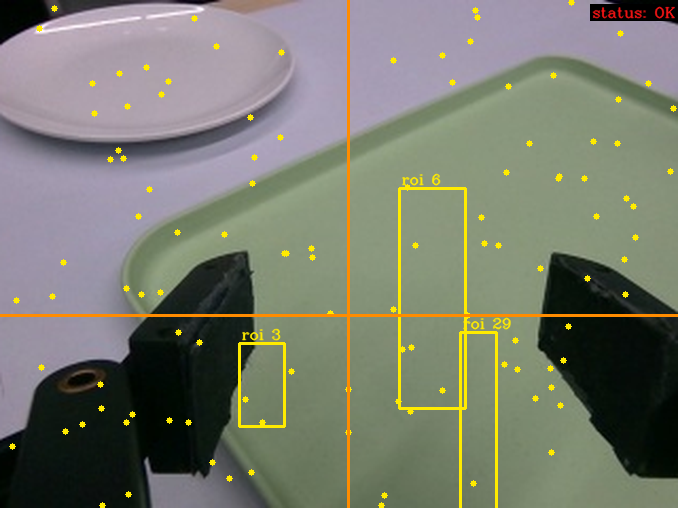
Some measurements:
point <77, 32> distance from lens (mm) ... 368
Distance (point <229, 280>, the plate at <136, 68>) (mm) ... 333
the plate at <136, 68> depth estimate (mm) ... 354
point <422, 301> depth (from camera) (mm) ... 214
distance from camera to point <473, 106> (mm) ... 331
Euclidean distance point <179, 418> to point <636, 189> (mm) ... 305
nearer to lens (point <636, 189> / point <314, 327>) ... point <314, 327>
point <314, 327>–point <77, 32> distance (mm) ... 328
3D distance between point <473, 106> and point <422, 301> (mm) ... 185
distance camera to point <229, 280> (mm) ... 86
